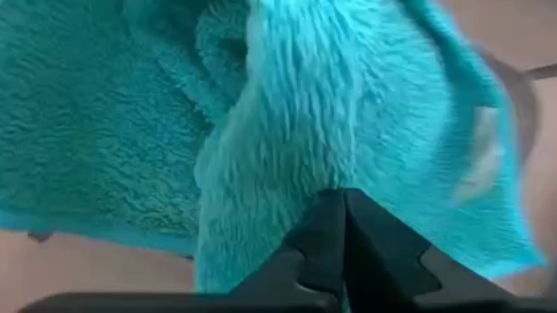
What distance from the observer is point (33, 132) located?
120 millimetres

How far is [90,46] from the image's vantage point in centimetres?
12.2

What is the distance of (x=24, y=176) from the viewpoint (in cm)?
12.1

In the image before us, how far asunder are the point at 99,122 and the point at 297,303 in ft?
0.354

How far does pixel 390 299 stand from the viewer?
67 mm

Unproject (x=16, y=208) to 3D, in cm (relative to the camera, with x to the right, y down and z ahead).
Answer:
(-7.1, 1.4, 12.2)

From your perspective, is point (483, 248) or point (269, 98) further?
point (483, 248)

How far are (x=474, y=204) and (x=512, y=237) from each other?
1.8cm

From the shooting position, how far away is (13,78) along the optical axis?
11.6 centimetres

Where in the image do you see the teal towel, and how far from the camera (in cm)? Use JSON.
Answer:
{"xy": [275, 201], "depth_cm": 10.5}

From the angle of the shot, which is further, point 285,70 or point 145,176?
point 145,176

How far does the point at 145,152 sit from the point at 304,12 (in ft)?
0.211

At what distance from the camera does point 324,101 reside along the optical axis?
100mm

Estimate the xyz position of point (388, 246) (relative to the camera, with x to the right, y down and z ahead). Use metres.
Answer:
(0.019, 0.015, 0.074)

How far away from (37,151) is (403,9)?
111 millimetres

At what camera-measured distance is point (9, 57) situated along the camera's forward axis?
0.114m

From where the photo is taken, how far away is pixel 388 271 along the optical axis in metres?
0.067

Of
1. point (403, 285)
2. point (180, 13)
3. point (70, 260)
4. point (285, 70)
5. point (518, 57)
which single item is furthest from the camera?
point (518, 57)
